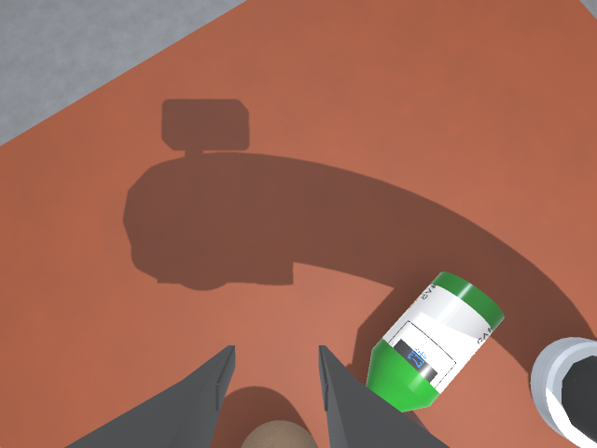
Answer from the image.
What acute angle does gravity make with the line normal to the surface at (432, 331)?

31°.

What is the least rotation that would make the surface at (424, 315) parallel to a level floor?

56°.

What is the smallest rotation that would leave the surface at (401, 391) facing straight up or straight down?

32°.

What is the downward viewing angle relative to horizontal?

82°.

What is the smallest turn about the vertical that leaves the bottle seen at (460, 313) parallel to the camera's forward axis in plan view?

46°.

